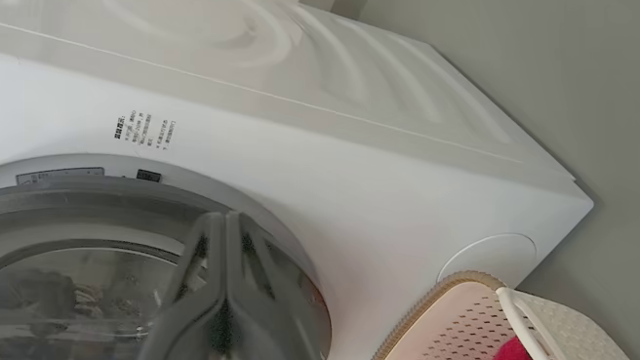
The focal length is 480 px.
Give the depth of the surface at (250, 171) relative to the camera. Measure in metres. about 0.407 metres
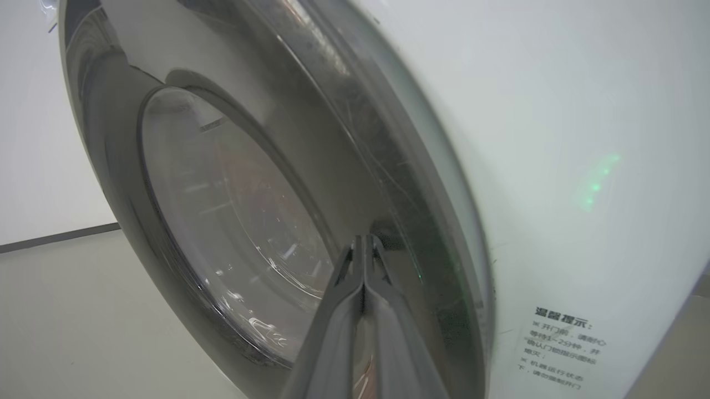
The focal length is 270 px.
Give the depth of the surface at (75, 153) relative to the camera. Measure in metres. about 1.304 metres
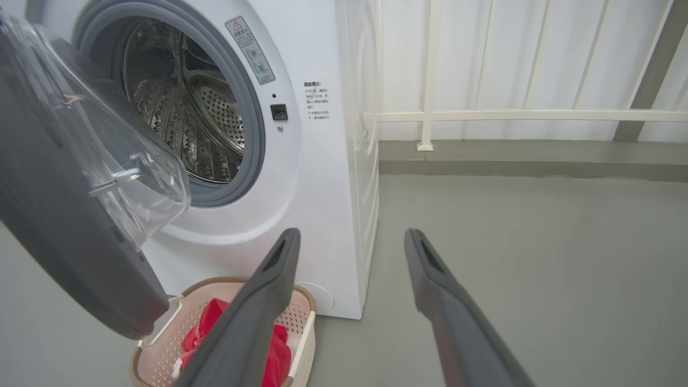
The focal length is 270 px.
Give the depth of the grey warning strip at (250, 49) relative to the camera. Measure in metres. about 0.328 metres
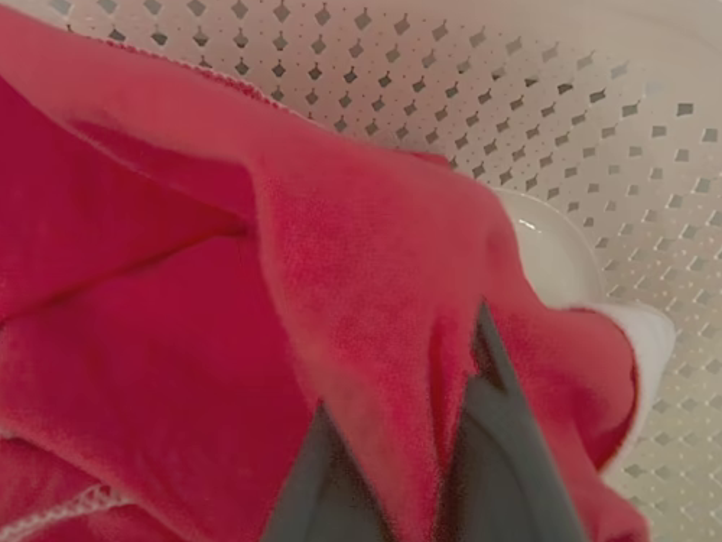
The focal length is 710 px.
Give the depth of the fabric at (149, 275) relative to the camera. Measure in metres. about 0.151 metres
